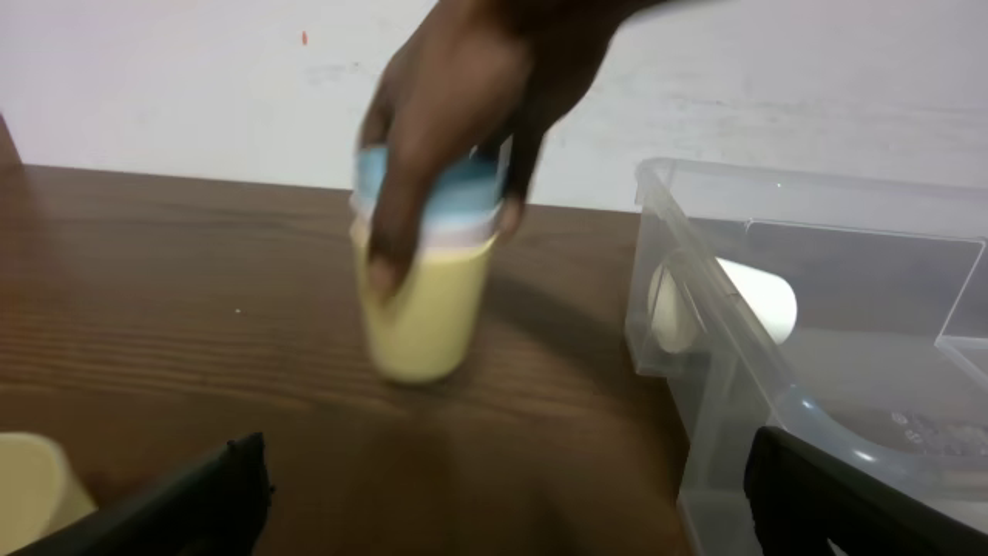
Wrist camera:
how far do I still have to push forward to be even with the container at pixel 869,383
Measure in cm. Format: JSON
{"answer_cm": 22.9}
Figure out whether the container at pixel 869,383 lies left or right of the hand. Format: JSON
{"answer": "right"}
